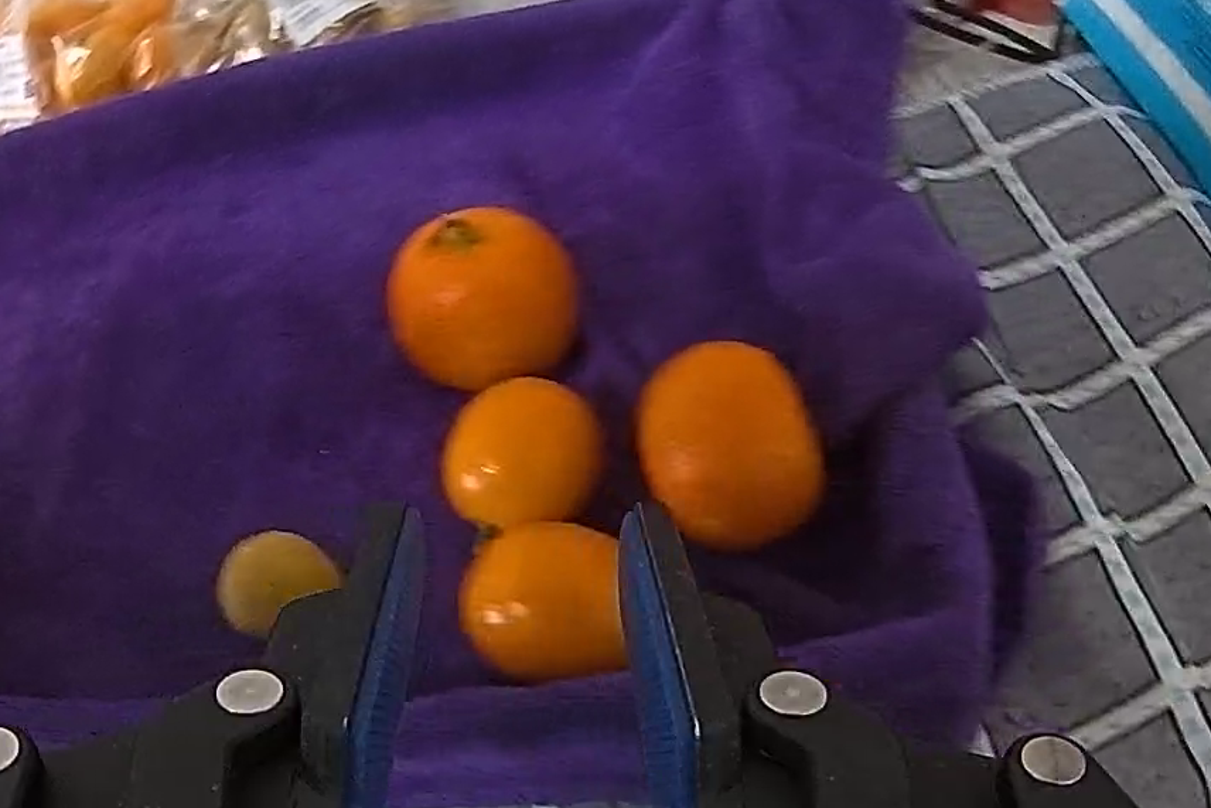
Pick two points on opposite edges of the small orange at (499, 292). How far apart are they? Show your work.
Physical size ≈ 4.3 cm
Endpoints: (390, 320), (573, 274)
Apparent size = √((573 − 390)² + (320 − 274)²) = 189 px
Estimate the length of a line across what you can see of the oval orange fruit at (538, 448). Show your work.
Physical size ≈ 3.2 cm
Endpoints: (442, 462), (602, 440)
Apparent size = √((602 − 442)² + (462 − 440)²) = 162 px
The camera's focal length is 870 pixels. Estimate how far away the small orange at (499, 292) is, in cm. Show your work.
Depth = focal length × physical size / apparent size = 870 × 4.3 / 189 = 19.8 cm
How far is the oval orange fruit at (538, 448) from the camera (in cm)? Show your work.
Depth = focal length × physical size / apparent size = 870 × 3.2 / 162 = 17.2 cm
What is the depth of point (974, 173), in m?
0.23
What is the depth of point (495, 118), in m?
0.27
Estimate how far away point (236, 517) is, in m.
0.20
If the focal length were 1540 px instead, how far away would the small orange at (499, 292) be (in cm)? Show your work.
Depth = focal length × physical size / apparent size = 1540 × 4.3 / 189 = 35.0 cm
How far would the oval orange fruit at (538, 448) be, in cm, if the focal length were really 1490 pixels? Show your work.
Depth = focal length × physical size / apparent size = 1490 × 3.2 / 162 = 29.4 cm
